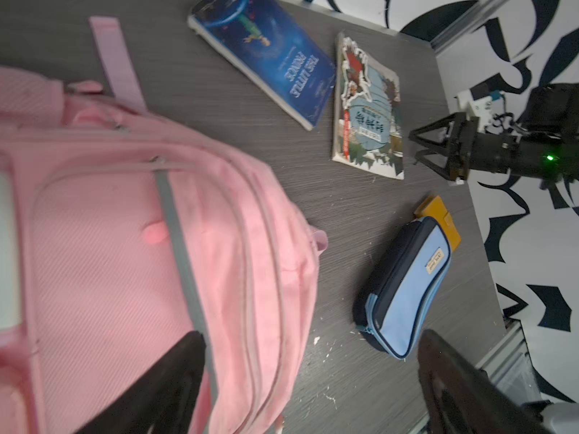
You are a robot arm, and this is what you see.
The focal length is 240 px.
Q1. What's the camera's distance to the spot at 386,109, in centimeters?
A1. 48.1 cm or so.

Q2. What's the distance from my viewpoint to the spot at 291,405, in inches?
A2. The camera is 12.6 in from the spot at 291,405.

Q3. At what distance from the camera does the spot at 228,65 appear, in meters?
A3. The camera is 0.345 m from the spot at 228,65.

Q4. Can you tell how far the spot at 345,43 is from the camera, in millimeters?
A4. The depth is 439 mm.

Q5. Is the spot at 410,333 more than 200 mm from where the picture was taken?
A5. Yes

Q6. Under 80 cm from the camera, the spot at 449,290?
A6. Yes

